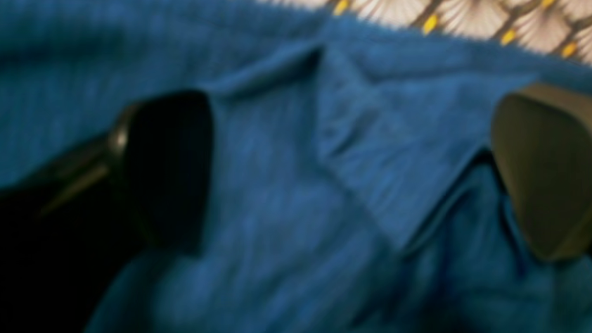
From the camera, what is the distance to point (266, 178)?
0.422 ft

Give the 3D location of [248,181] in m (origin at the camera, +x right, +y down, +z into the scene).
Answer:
(-0.014, 0.005, 0.128)

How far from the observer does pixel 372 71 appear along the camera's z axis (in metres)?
0.13

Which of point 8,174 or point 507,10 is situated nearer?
point 8,174

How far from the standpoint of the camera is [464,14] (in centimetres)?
14.0

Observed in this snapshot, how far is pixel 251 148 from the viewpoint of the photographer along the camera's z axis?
12.7 centimetres

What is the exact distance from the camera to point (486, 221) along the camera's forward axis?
0.14 meters

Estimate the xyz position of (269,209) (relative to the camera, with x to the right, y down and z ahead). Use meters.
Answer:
(-0.008, 0.014, 0.129)

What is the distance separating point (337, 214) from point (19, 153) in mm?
93

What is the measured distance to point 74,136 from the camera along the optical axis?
0.12 metres

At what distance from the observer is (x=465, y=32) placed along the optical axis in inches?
5.56

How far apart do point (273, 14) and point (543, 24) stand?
118 millimetres

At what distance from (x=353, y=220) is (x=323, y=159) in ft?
0.08

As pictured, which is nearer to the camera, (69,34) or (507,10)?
(69,34)

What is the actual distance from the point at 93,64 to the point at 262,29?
4.9 centimetres

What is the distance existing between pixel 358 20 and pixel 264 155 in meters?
0.06

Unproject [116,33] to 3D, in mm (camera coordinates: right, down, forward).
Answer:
(-50, -38, 114)

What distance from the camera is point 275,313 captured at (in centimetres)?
13.2

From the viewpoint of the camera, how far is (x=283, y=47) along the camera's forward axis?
124 millimetres

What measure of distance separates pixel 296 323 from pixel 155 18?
104 millimetres
